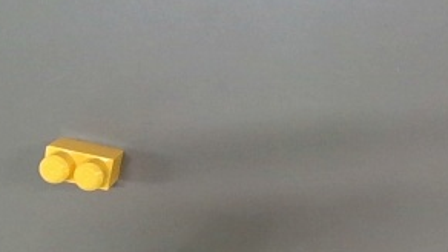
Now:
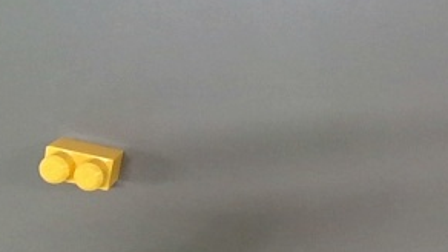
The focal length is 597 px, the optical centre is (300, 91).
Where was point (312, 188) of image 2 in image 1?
[312, 188]
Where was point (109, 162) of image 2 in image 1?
[109, 161]
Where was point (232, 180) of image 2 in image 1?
[232, 180]
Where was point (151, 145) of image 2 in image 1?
[151, 145]
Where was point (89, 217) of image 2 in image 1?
[89, 217]
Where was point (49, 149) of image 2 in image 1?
[49, 149]
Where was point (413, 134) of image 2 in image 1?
[413, 134]
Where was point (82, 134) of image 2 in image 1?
[82, 134]
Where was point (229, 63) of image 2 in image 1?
[229, 63]
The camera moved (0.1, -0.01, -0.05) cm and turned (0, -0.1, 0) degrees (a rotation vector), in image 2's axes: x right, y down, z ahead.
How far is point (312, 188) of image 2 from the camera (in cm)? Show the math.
Match in image 1: (312, 188)
Lens distortion: small
With the camera's turn undone = (312, 188) rotated by (0, 0.1, 0) degrees = (313, 188)
Parallax in x = 313 - 312 = 1 px, too small to triangulate
Estimated depth ≈ 60.0 cm
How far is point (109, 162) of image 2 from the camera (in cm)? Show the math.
Match in image 1: (109, 161)
Lens distortion: small
With the camera's turn undone = (109, 161) rotated by (0, 0.1, 0) degrees = (110, 161)
Parallax in x = 110 - 109 = 1 px, too small to triangulate
Estimated depth ≈ 55.0 cm
